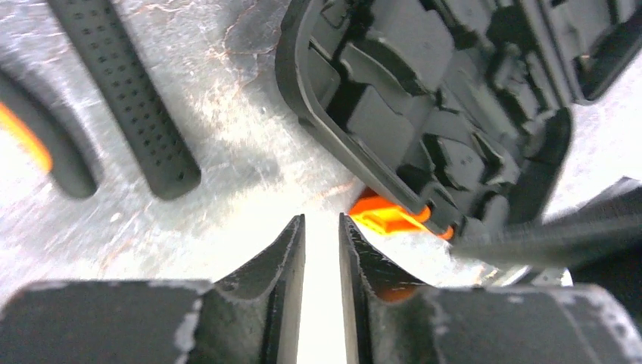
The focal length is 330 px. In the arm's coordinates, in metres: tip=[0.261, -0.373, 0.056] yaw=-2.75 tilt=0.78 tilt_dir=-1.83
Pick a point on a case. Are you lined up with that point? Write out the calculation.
Case: at (431, 86)
Spot straight below the gripper: (284, 198)
Offset right in the picture ≈ 0.064 m
Offset up in the picture ≈ 0.060 m
Picture right, in the arm's axes = (cos(yaw), sin(yaw)) = (cos(-2.75), sin(-2.75)) = (-0.924, -0.382)
Picture up, in the arm's axes = (-sin(yaw), cos(yaw)) = (0.382, -0.924)
Move = offset right × picture right + offset up × picture up = 0.064 × (-0.924, -0.382) + 0.060 × (0.382, -0.924) = (-0.036, -0.080) m
Goal = tip + move = (0.261, -0.373) + (-0.036, -0.080) = (0.225, -0.453) m
Distance to move = √((-0.036)² + (-0.080)²) = 0.088 m
Lined up (within 0.02 m)? 0.088 ≥ 0.02, so no
